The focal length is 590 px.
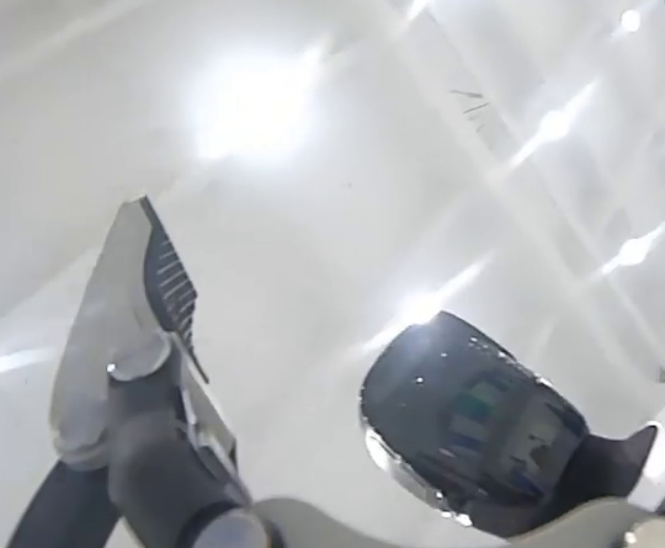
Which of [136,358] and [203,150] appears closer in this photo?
[136,358]

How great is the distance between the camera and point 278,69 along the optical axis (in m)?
4.123

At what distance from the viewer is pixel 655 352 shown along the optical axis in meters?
4.851

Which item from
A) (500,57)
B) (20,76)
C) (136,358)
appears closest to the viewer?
(136,358)

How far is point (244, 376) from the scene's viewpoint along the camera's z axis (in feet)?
13.500

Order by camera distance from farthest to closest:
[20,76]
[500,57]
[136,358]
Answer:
[500,57] → [20,76] → [136,358]

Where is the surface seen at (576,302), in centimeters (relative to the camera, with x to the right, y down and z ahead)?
(203.3, 26.6, 467.6)

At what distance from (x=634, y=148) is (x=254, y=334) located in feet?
11.924

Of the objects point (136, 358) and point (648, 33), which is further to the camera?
point (648, 33)

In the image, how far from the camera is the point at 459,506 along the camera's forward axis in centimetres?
56.7

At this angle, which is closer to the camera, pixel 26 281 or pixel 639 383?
pixel 26 281

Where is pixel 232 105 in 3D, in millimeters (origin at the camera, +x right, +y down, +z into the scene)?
(-641, -1127, 4063)

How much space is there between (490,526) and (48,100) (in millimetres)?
3901

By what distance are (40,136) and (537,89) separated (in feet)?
11.983

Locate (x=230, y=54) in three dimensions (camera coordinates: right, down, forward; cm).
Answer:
(-66.5, -148.1, 404.2)

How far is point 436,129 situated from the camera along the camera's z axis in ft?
14.439

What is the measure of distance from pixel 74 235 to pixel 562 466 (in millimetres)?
3774

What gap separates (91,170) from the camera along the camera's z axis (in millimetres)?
3863

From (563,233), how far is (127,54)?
3501mm

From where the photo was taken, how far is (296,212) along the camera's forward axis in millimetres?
4167

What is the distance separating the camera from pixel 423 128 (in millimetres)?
4376

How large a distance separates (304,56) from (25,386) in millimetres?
2706

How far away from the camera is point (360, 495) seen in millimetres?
4142
